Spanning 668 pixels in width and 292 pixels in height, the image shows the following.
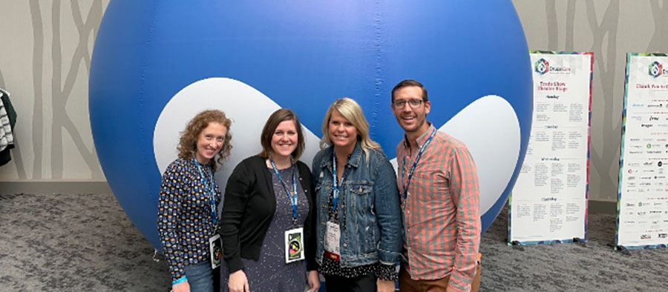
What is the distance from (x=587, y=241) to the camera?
3219 millimetres

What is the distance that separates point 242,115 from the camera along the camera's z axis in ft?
5.42

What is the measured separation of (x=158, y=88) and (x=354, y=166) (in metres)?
0.79

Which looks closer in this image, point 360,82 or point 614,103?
point 360,82

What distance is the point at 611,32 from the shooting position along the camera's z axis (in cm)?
387

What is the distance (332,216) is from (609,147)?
3.39 metres

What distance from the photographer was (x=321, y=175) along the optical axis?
1518 millimetres

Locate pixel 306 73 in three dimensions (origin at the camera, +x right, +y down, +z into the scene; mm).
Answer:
(-93, -243, 1622)

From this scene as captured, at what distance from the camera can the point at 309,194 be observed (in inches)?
60.6

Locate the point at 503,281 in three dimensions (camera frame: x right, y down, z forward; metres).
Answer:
(0.88, 0.70, 2.53)

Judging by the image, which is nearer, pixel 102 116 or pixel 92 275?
pixel 102 116

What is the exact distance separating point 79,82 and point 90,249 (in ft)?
6.75

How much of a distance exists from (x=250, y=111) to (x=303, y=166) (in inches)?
10.7

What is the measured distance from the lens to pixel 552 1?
12.9ft

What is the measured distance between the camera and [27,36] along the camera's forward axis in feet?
14.3

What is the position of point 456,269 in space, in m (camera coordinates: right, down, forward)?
(0.34, 0.34, 1.34)

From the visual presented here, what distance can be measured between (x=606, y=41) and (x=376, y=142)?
10.4 ft

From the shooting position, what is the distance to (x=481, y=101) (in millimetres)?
1803

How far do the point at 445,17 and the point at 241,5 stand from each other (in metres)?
0.72

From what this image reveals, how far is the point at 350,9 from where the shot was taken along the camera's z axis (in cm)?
165

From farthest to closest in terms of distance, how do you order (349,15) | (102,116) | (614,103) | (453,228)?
1. (614,103)
2. (102,116)
3. (349,15)
4. (453,228)

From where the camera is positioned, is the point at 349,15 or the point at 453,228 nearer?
the point at 453,228

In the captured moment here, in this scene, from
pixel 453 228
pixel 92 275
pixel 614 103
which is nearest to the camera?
pixel 453 228
